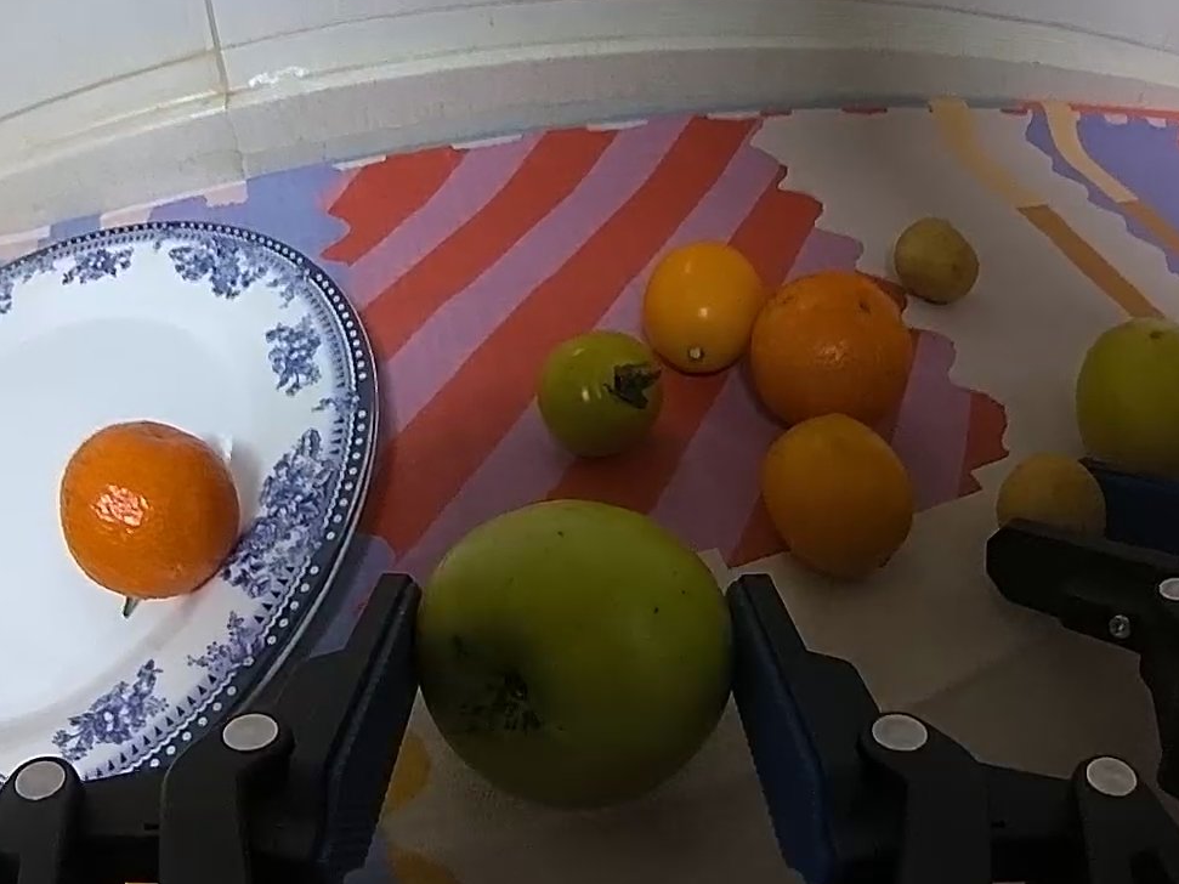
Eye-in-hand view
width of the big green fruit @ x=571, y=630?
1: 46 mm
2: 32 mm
1
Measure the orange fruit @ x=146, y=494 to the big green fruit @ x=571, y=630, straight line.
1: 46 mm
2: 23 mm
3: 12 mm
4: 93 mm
4
